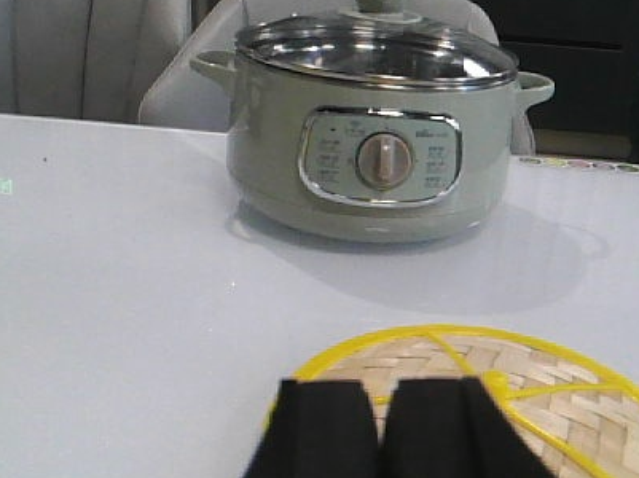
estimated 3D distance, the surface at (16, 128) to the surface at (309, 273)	43.3 centimeters.
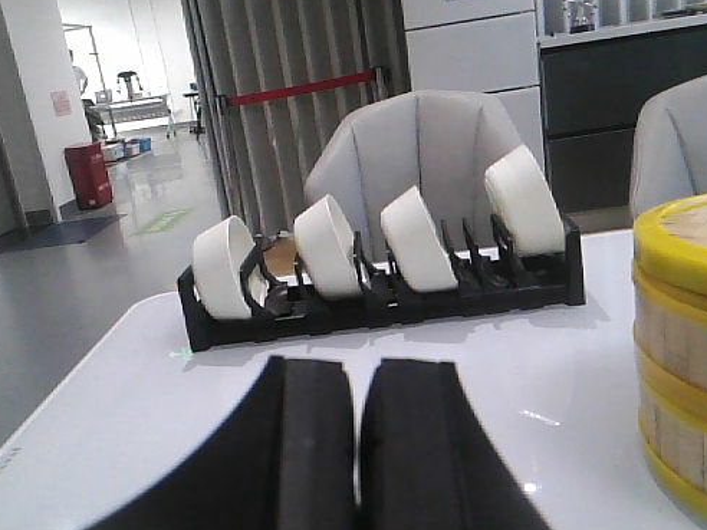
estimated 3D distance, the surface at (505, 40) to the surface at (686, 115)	225.3 centimeters.
